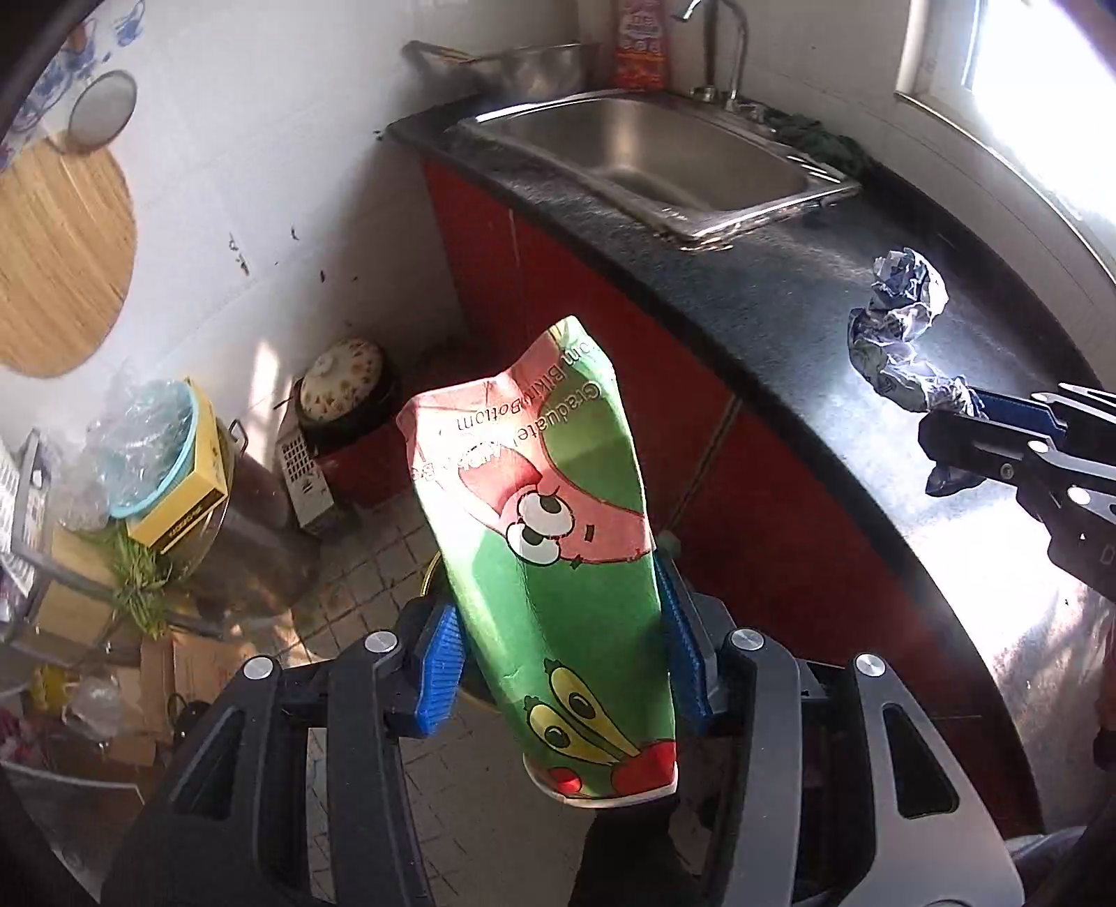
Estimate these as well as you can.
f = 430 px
Would rotating the camera to the left push the yellow box seen at <203, 486> further from the centre of view? Format: JSON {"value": "no"}
Suppose a robot must pull the yellow box seen at <203, 486>, not push it, so it lines up with the image centre. Which side of the yellow box seen at <203, 486> should the gripper hold, left or right? Format: JSON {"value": "right"}
